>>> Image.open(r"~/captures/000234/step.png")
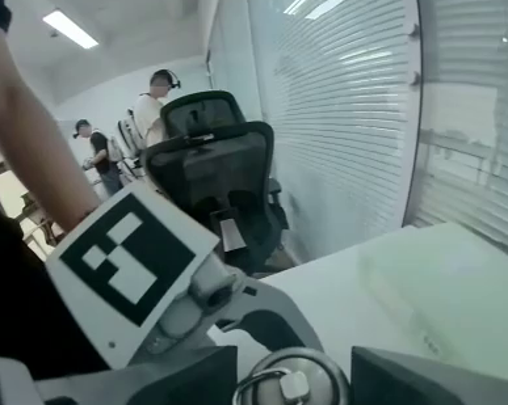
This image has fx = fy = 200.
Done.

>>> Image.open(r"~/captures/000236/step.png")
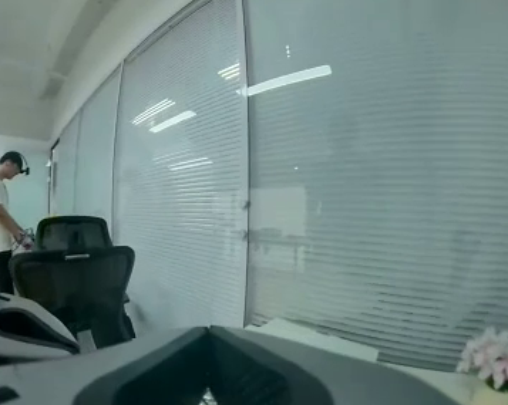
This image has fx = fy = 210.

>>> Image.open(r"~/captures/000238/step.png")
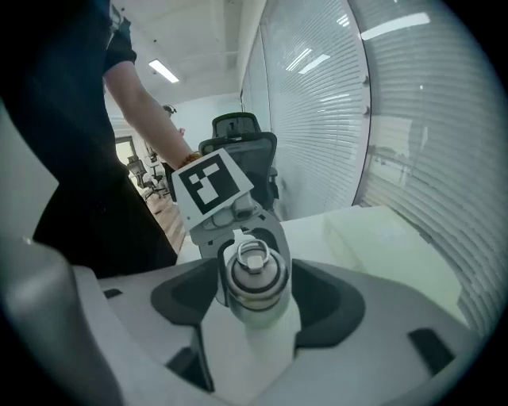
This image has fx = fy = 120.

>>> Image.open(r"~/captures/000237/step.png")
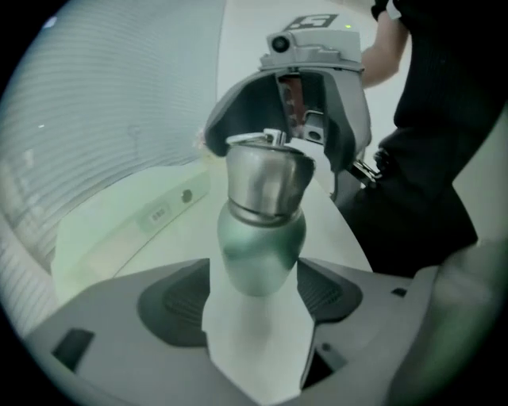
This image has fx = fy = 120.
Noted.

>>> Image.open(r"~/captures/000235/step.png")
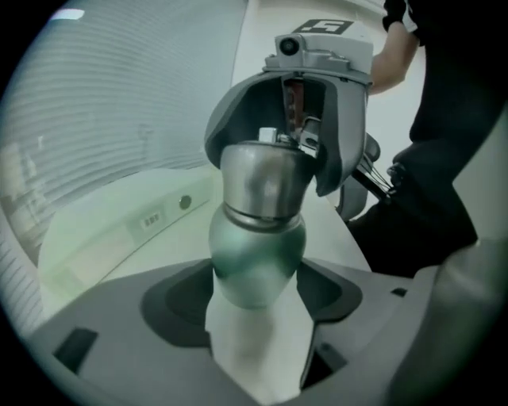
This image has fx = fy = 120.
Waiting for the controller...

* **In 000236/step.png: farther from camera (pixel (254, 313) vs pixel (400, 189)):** pixel (254, 313)
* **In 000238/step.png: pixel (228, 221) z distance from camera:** 0.144 metres
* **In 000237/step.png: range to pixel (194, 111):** 0.492 metres
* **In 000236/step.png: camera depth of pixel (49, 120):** 2.604 metres
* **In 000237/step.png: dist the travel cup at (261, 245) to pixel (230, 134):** 0.079 metres
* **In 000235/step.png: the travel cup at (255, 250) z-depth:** 0.056 metres
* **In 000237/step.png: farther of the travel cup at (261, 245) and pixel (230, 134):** pixel (230, 134)
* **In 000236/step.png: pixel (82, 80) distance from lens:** 1.793 metres
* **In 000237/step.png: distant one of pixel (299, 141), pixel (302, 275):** pixel (299, 141)
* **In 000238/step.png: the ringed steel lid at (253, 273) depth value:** 0.086 metres
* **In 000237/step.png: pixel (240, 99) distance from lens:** 0.076 metres
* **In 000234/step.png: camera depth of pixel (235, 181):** 0.825 metres
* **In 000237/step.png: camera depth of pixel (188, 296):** 0.052 metres
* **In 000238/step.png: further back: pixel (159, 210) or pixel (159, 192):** pixel (159, 192)
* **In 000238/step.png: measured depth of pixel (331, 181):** 0.515 metres
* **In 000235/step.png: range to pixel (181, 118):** 0.384 metres
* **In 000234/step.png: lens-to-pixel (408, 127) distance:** 0.357 metres
